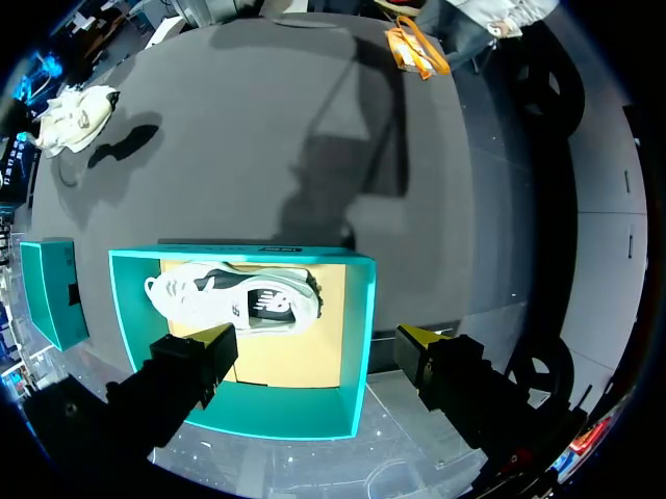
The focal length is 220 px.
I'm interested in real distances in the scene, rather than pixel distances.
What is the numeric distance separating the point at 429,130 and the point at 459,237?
23.2cm

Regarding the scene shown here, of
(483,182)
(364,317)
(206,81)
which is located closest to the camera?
(364,317)

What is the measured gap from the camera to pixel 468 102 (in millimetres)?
377

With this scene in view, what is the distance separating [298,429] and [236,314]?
0.734 ft

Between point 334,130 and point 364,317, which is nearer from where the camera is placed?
point 364,317

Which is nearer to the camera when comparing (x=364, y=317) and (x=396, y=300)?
(x=364, y=317)

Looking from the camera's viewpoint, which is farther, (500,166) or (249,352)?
(500,166)

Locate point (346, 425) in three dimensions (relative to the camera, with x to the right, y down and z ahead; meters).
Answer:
(0.033, 0.295, 0.279)

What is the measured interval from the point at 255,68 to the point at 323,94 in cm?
16.5

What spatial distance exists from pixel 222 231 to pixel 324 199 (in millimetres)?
185

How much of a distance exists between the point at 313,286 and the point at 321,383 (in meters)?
0.209

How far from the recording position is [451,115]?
373 millimetres

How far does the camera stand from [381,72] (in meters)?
0.351

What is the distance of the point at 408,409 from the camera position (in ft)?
0.798

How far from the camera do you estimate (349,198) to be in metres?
0.368

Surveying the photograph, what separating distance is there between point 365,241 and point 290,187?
0.518 feet

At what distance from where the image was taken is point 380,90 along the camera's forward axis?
35.5 cm

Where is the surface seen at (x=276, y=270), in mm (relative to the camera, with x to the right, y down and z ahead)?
(-76, 33, 330)

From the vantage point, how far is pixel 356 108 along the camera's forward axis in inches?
13.98

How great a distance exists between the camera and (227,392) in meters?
0.337

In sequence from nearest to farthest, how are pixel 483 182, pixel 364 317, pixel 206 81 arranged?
pixel 364 317 → pixel 206 81 → pixel 483 182

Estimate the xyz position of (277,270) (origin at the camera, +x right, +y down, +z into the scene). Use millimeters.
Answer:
(-74, 33, 331)

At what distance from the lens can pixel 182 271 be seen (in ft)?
0.970
